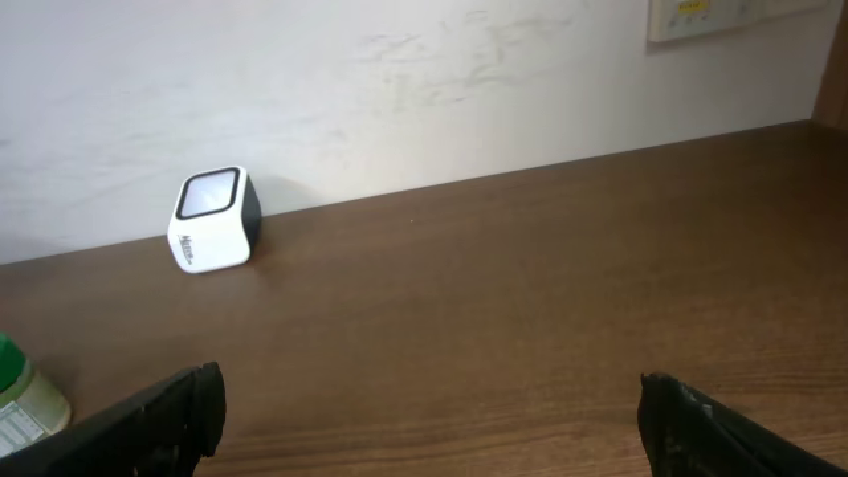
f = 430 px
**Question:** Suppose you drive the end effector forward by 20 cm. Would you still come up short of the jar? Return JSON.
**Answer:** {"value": false}

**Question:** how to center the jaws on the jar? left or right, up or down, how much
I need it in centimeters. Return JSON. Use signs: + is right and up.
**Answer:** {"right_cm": -28.2, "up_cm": -16.9}

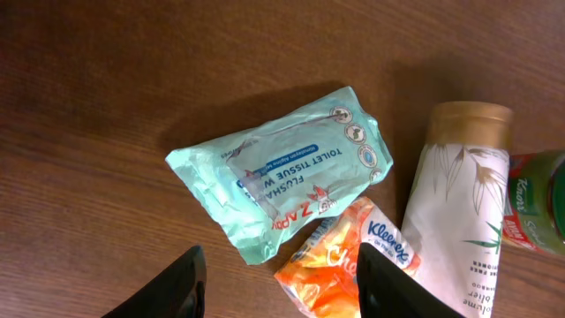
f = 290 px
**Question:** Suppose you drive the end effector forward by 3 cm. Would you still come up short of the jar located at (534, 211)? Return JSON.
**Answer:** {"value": true}

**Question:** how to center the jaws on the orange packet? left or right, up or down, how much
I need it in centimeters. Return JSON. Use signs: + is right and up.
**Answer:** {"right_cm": 2.0, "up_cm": -6.2}

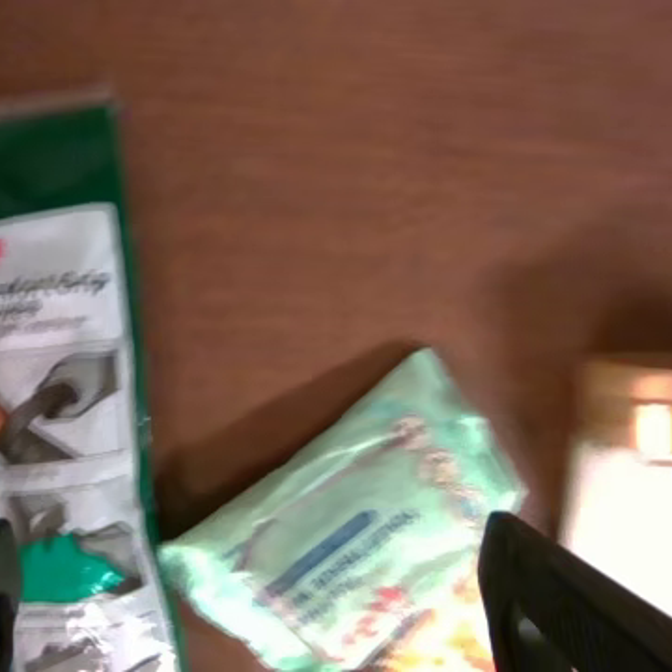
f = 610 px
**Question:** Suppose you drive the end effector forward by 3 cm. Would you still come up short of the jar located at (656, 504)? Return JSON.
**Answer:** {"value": true}

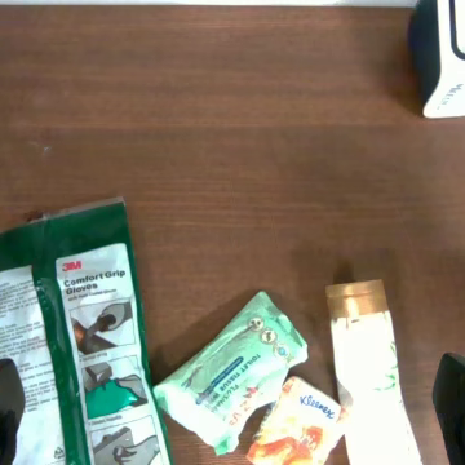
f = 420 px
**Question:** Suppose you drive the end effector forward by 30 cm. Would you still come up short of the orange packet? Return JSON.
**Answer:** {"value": false}

